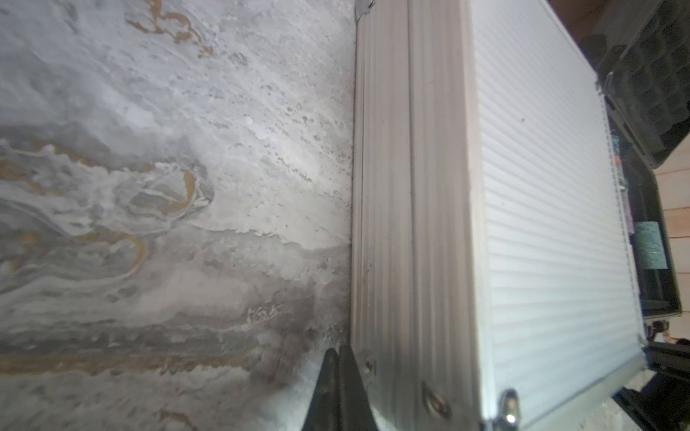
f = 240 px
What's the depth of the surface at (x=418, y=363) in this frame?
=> Around 78 mm.
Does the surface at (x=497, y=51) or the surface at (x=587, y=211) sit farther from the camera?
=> The surface at (x=587, y=211) is deeper.
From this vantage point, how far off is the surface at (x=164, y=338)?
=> The surface at (x=164, y=338) sits about 81 mm away.
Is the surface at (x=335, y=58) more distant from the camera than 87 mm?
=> yes
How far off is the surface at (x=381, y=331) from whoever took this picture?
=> About 95 mm from the camera.
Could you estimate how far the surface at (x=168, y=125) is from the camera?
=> Around 90 mm.
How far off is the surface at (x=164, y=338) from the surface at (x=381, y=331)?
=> About 76 mm apart.
